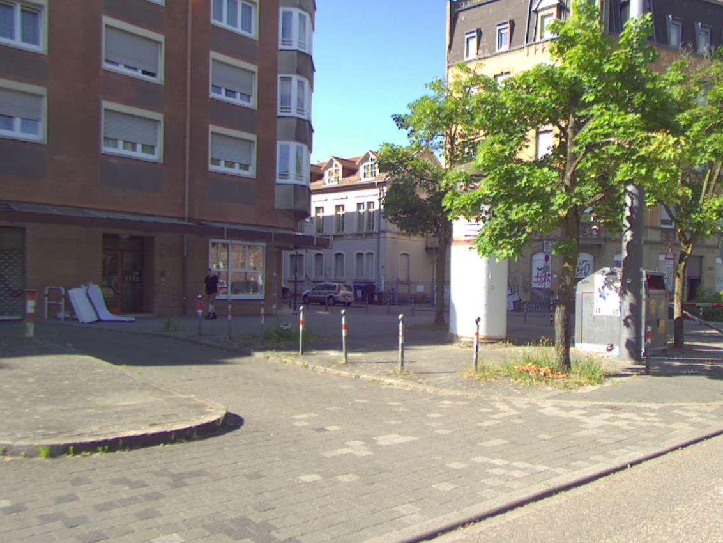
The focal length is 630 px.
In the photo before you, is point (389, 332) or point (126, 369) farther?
point (389, 332)

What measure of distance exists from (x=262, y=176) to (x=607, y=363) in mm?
18079

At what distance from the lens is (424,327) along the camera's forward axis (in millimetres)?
18592

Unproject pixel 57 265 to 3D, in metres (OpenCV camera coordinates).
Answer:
(-9.67, -0.16, 21.02)

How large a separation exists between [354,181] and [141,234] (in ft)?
79.9

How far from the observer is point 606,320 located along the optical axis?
528 inches

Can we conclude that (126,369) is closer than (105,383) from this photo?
No

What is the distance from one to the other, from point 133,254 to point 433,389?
19.5m

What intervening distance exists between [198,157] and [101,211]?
167 inches

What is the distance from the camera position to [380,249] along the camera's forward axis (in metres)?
44.5

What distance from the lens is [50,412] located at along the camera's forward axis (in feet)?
22.0

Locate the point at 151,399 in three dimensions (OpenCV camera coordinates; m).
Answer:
(-2.44, 1.44, 7.54)

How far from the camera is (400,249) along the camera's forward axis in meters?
45.2

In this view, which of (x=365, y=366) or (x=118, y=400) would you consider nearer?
(x=118, y=400)

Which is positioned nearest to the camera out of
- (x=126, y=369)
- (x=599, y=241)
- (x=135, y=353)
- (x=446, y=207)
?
(x=126, y=369)

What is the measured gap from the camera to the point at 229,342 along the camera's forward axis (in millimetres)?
14287

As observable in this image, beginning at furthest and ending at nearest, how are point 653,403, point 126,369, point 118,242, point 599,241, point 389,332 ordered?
point 599,241, point 118,242, point 389,332, point 126,369, point 653,403

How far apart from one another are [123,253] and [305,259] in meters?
25.5

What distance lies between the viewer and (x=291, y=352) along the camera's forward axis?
12734mm

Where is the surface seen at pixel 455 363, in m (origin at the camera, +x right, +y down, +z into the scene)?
(1.67, 1.58, 11.16)

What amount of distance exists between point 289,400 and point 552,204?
4.85m

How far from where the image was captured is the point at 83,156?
21420 millimetres

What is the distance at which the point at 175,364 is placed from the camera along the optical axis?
1113 centimetres
